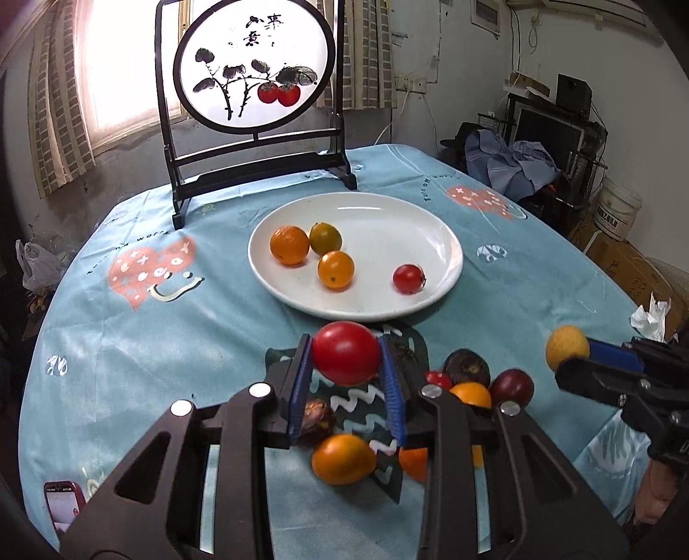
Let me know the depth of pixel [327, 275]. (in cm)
Somewhere near 26.5 cm.
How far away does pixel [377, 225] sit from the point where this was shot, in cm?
It's 38.3 cm away.
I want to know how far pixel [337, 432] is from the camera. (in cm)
17.4 cm, roughly.
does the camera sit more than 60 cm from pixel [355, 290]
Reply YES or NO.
NO.
